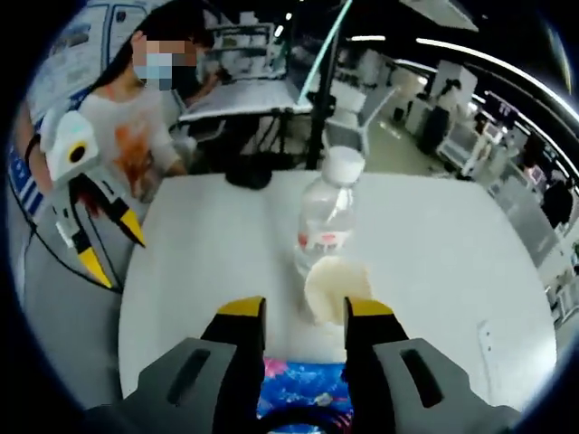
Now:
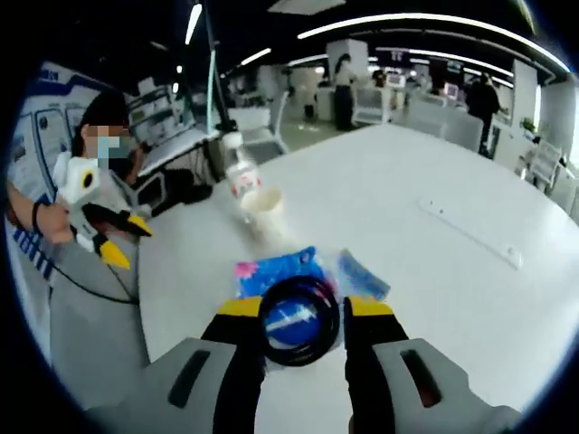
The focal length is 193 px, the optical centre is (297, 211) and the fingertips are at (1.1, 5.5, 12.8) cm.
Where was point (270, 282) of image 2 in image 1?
[292, 396]
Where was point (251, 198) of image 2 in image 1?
[326, 265]
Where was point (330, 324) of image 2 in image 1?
out of view
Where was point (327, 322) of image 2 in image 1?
out of view
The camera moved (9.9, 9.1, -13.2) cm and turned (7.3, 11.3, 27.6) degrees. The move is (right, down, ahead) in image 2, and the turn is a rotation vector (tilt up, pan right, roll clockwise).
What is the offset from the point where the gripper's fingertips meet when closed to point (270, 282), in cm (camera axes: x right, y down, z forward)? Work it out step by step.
Same point in image 1: (292, 396)
Lens distortion: too large to triangulate
Estimated depth ≈ 24.7 cm
Right of the camera ≈ -3.7 cm
Down from the camera ≈ 9.6 cm
Offset = (right, down, depth) - fingertips = (-3.7, 9.6, 24.7) - (1.1, 5.5, 12.8) = (-4.8, 4.1, 11.9) cm
Between the fingers? no
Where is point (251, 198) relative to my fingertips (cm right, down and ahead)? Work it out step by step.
Same point in image 1: (326, 265)
Lens distortion: small
Without the rotation = (326, 265) rotated by (-7.3, -11.3, -27.6) degrees = (317, 279)
Disparity in y = 279 - 198 = 81 px
Pixels from centre = 279 - 211 = 68 px
Depth = (focal length × move down - pixels from centre × move ahead) / disparity = (193 × 9.1 - 68 × (-13.2)) / 81 = (1756.3 - (-897.6)) / 81 = 2653.9 / 81 = 32.8 cm
Right of the camera ≈ -8.0 cm
Down from the camera ≈ -2.4 cm
Offset = (right, down, depth) - fingertips = (-8.0, -2.4, 32.8) - (1.1, 5.5, 12.8) = (-9.1, -7.9, 20.0) cm
Between the fingers? no
